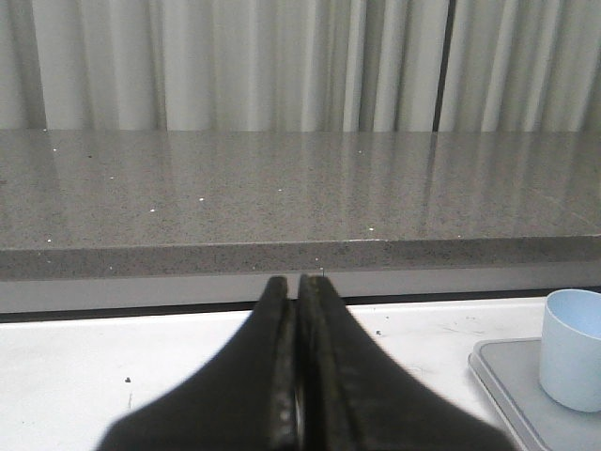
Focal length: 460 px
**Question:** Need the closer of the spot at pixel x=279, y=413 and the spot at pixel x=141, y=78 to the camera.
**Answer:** The spot at pixel x=279, y=413.

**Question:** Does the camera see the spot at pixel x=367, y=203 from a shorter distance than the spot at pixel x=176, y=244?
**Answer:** No.

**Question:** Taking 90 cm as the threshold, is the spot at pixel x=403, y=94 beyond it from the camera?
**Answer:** Yes.

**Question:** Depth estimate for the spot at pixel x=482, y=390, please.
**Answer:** Around 46.7 cm.

